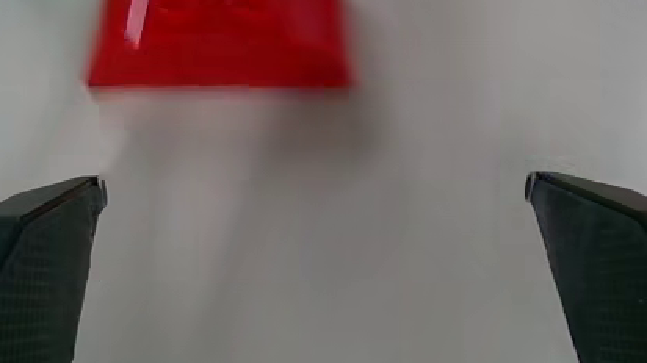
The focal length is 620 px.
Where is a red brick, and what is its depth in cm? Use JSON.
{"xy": [221, 11], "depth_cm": 13.6}
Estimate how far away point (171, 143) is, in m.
0.143
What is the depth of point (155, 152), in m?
0.142
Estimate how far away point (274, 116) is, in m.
0.147
